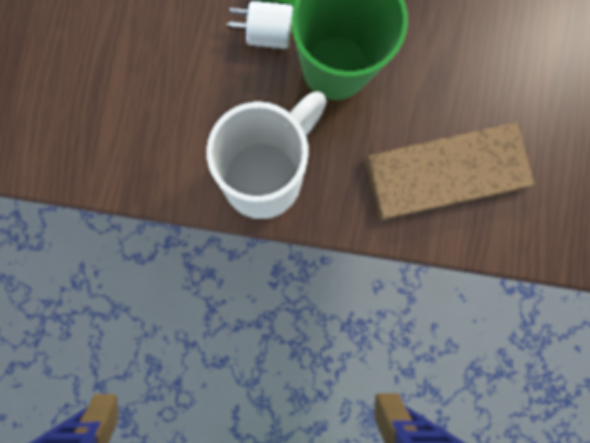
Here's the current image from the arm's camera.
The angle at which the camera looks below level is 84°.
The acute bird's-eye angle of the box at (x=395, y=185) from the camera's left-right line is 13°.
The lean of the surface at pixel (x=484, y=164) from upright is 90°.
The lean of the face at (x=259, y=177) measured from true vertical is 90°.
